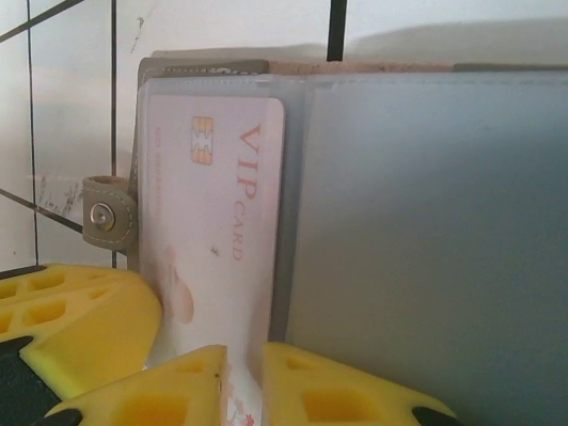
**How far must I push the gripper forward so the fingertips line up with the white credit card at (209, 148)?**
25 mm along the approach axis.

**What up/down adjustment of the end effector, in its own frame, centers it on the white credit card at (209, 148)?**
You'd move 42 mm up.

